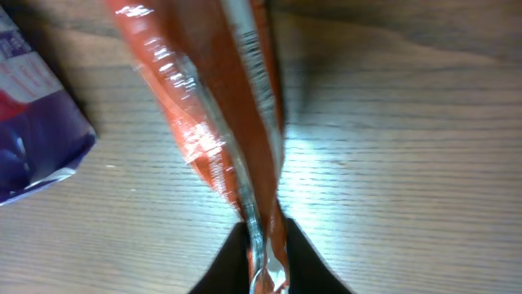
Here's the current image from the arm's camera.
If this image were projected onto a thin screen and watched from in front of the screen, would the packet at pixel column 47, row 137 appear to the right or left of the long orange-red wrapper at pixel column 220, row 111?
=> left
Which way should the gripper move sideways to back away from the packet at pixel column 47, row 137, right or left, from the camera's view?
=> right
